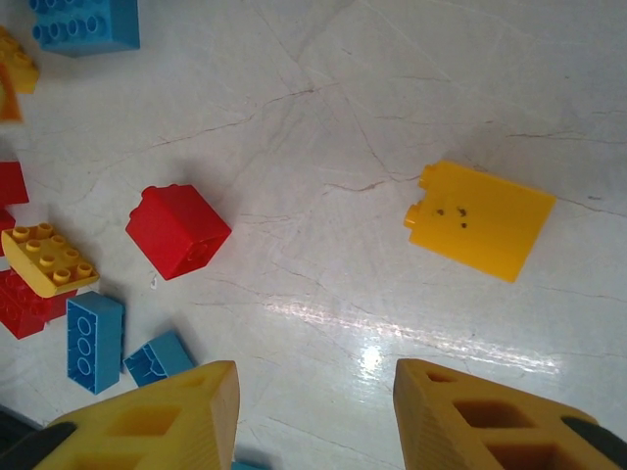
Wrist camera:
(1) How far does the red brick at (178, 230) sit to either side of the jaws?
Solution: For the red brick at (178, 230): 6.7cm left.
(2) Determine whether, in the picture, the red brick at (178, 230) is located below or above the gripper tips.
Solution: The red brick at (178, 230) appears above the gripper tips in the picture.
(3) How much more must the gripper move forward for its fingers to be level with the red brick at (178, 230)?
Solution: Estimated 10.6cm.
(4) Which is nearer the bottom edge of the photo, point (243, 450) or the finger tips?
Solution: Point (243, 450) is nearer the bottom of the photo than the finger tips.
